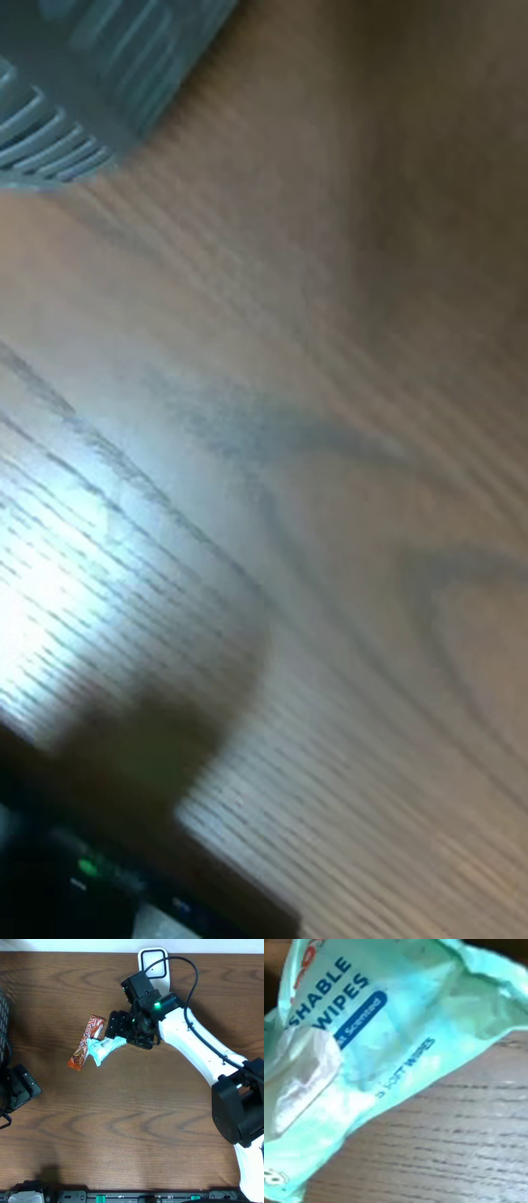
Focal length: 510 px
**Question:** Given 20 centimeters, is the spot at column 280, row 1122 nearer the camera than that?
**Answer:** yep

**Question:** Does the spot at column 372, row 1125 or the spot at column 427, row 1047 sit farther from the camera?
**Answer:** the spot at column 372, row 1125

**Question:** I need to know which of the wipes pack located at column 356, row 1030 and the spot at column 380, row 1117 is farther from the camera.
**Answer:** the spot at column 380, row 1117

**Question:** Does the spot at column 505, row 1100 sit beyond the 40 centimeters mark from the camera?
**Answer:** nope

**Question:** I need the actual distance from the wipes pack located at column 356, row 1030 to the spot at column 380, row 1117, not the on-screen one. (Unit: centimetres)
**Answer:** roughly 6.0 centimeters

